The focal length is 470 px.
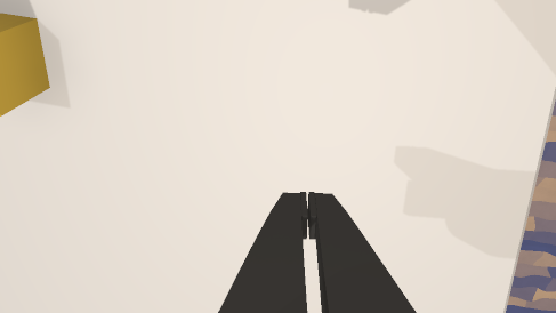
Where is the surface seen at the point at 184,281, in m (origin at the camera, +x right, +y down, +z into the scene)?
(-0.072, 0.096, 0.362)

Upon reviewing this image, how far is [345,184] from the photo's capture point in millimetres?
286

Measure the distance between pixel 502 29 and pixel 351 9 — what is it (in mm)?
72

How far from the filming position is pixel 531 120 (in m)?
0.241

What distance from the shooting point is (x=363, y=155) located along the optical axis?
0.897ft

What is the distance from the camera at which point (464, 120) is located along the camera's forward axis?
0.249 meters

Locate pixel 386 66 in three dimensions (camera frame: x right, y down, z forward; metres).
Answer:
(0.056, -0.046, 0.245)

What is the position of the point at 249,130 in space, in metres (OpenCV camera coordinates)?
(-0.017, -0.015, 0.283)

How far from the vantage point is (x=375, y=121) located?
26.1 centimetres

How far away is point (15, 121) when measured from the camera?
0.321 meters

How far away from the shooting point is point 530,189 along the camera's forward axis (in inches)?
10.23

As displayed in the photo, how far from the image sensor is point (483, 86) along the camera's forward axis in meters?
0.238

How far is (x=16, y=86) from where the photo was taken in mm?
272
